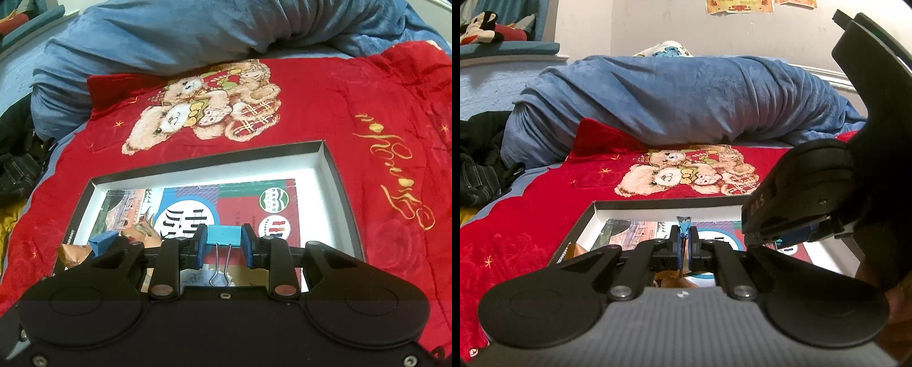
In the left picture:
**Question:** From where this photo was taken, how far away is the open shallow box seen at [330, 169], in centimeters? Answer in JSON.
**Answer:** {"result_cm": 18.7}

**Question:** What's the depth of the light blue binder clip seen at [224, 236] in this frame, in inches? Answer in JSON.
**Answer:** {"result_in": 5.3}

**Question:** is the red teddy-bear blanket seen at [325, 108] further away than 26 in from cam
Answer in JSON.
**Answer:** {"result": false}

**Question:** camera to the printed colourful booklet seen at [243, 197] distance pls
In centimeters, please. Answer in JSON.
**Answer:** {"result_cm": 21.9}

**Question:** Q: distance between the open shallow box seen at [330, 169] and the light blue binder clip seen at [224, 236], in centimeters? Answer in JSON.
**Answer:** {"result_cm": 12.6}

